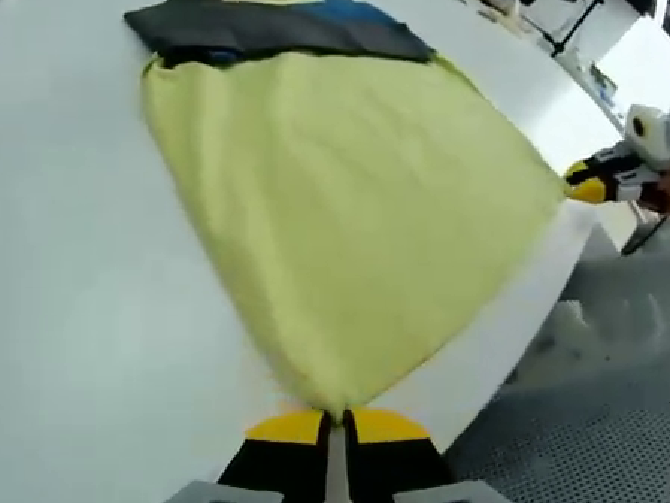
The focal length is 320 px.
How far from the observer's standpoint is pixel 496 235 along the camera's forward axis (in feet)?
0.669

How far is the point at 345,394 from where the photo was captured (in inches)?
4.87

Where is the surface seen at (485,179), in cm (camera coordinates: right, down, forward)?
(12.1, -5.9, 23.1)

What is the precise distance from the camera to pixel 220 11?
23.3 centimetres

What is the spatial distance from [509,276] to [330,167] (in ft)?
0.452

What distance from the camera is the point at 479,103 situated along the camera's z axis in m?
0.309

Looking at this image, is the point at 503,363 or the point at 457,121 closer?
the point at 503,363

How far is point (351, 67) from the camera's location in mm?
244

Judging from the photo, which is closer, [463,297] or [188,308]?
[188,308]

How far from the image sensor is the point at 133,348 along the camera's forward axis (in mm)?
104

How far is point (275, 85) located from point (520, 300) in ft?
0.729

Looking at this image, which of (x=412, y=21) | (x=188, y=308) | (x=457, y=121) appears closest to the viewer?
(x=188, y=308)

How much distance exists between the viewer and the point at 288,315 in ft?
0.428

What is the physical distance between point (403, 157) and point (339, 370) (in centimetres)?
14.4

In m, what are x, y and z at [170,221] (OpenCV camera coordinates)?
(-0.076, -0.015, 0.134)

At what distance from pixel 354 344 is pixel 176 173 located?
0.120 metres

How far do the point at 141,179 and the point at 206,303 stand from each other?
2.98 inches

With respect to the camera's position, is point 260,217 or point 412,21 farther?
point 412,21

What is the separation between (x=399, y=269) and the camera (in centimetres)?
16.1

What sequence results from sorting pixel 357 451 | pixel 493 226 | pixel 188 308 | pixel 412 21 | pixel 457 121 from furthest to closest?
pixel 412 21, pixel 457 121, pixel 493 226, pixel 188 308, pixel 357 451

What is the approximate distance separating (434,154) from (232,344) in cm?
18.8

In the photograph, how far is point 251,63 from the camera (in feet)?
0.662

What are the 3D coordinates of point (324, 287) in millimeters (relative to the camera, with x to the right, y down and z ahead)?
(-5, 16, 142)
